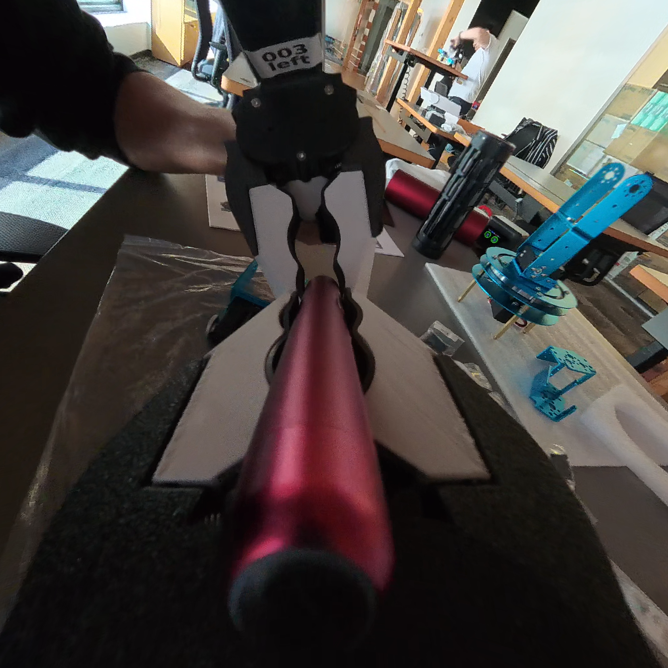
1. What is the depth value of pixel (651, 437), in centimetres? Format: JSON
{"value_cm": 38.2}
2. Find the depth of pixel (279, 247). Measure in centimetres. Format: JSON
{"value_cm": 18.1}
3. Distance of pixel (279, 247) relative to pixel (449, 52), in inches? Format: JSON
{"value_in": 229.3}
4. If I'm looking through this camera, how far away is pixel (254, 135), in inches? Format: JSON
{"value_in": 7.1}
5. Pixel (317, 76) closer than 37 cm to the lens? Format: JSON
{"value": true}
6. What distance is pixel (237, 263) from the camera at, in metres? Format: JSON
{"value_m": 0.338}
